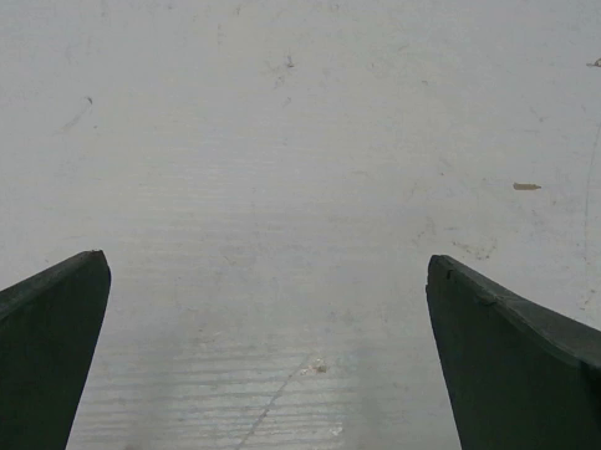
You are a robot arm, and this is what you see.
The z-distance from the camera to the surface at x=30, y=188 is 222 mm.
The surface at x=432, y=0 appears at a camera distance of 287 mm.
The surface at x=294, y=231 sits 223 mm from the camera.
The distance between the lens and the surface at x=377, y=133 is 247 mm.
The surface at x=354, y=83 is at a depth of 259 mm.
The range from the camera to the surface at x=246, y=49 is 263 mm.
